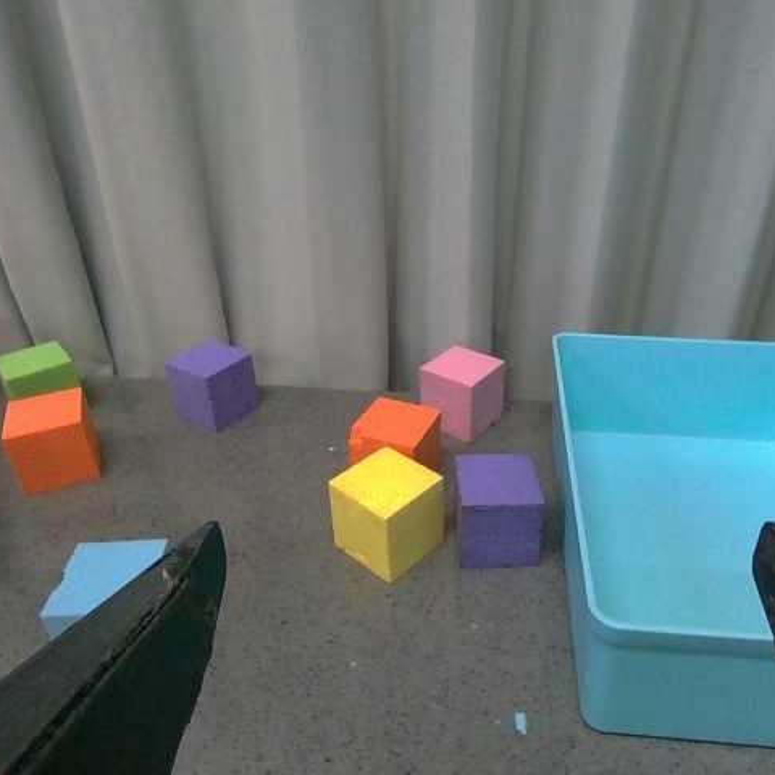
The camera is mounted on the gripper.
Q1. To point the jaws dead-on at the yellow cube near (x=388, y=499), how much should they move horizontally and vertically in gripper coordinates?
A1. 3.3 cm left; 21.3 cm down

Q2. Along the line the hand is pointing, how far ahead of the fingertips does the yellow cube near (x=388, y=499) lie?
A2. about 27.0 cm

